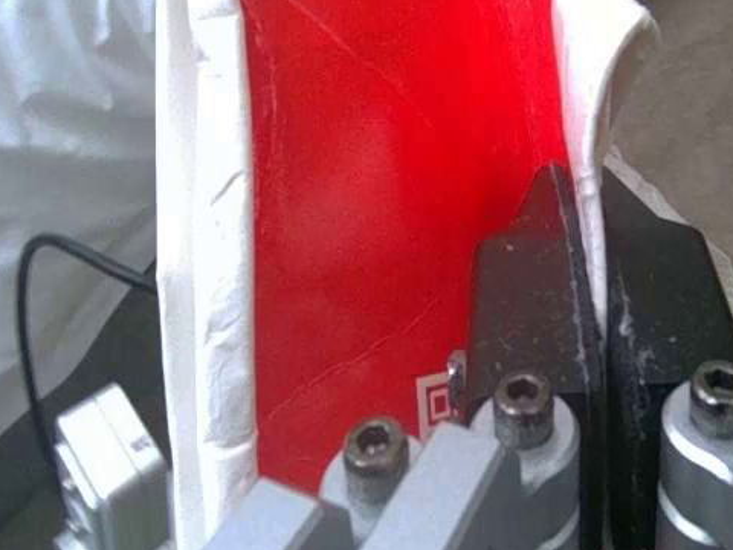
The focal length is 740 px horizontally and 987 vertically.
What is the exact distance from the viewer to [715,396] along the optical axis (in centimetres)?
8.6

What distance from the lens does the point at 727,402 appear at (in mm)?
85

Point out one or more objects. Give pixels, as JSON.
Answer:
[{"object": "red-and-white wrapper", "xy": [371, 158]}]

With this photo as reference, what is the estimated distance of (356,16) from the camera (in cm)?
15.8

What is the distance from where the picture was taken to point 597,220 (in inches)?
4.71

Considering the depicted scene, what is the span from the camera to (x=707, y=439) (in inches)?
3.40

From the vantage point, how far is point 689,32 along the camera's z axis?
0.953m

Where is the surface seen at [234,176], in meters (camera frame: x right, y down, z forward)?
(-0.022, -0.013, 0.133)

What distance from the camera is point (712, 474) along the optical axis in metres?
0.084

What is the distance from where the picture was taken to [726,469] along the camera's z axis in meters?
0.083
